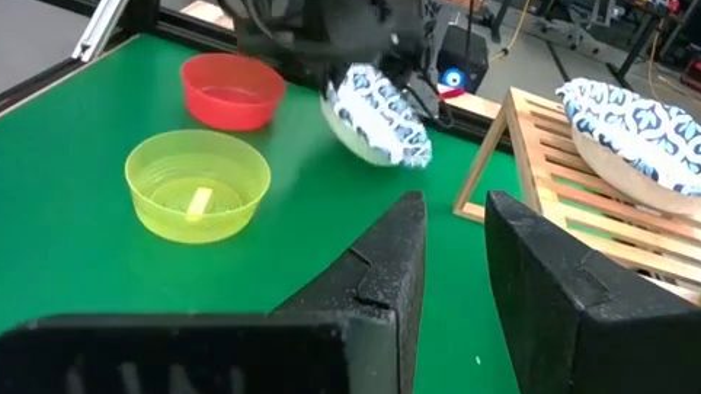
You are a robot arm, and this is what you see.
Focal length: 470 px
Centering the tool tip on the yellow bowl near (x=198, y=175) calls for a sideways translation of twenty-three centimetres left.
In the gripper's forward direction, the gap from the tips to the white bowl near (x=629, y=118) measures thirty-one centimetres.
